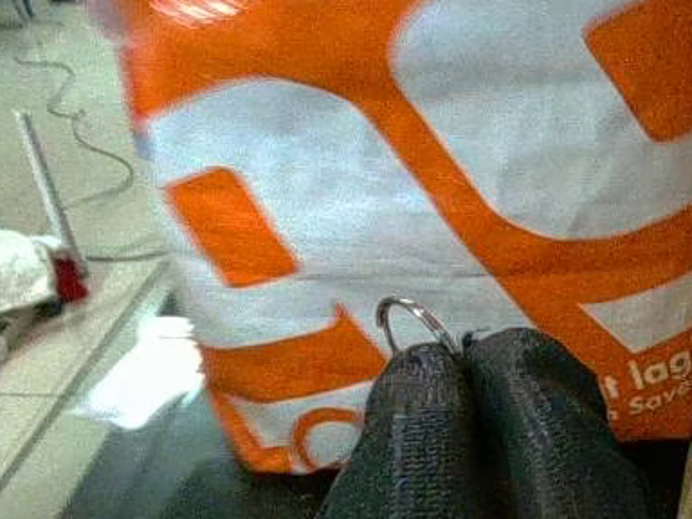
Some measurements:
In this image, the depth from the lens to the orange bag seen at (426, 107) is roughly 24.9 cm.
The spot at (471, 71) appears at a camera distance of 23.8 cm.
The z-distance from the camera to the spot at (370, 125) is 25.7 cm.
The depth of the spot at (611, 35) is 22.6 cm.
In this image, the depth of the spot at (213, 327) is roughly 31.5 cm.
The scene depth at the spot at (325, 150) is 26.7 cm.
